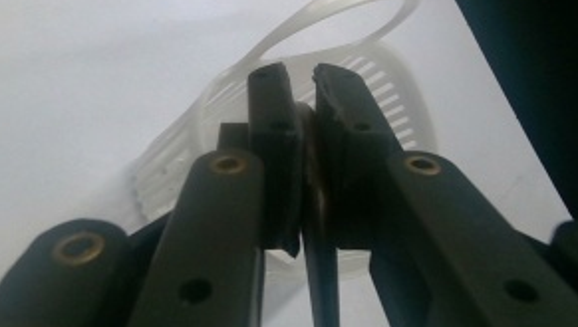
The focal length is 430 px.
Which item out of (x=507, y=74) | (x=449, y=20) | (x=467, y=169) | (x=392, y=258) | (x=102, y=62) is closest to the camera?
(x=392, y=258)

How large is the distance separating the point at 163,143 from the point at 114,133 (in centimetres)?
5.8

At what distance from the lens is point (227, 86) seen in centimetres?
16.1

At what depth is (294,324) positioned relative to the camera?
254 millimetres

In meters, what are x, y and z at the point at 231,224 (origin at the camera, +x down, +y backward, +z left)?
(0.010, -0.067, 0.009)

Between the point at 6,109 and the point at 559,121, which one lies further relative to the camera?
the point at 559,121

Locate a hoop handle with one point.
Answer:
(348, 2)

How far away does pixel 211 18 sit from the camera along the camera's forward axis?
0.921 ft

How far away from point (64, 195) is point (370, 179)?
0.163 metres

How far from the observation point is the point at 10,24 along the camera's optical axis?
20.3 centimetres

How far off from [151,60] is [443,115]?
11.34 inches

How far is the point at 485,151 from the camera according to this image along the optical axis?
1.469 ft

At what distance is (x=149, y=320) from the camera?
0.169 feet

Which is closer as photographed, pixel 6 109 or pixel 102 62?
pixel 6 109

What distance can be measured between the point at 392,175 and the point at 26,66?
0.198 m

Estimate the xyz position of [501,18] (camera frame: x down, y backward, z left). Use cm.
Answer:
(-20.9, -62.0, -30.5)

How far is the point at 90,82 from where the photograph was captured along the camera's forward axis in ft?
0.722

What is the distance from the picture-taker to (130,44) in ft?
0.787
